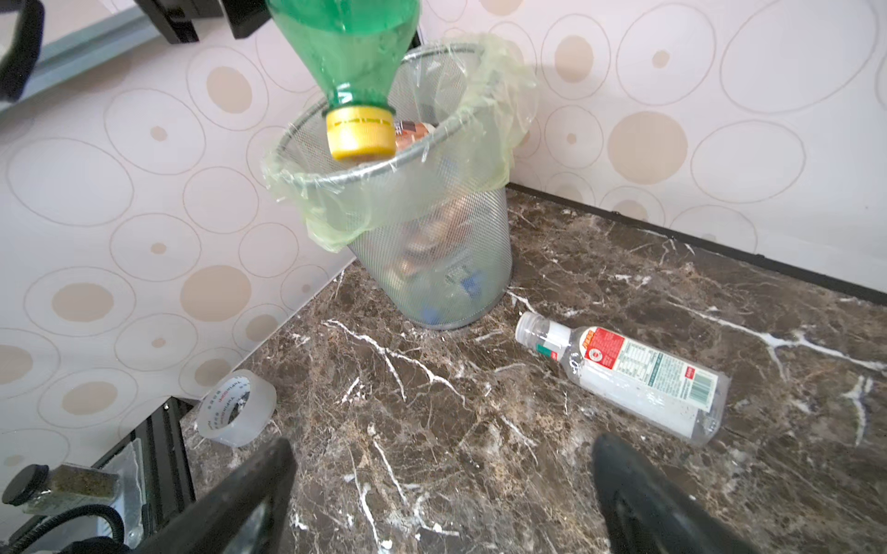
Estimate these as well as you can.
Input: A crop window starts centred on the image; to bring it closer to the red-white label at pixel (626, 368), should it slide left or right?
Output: Right.
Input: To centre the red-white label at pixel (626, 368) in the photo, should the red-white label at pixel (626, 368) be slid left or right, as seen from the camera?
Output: Left.
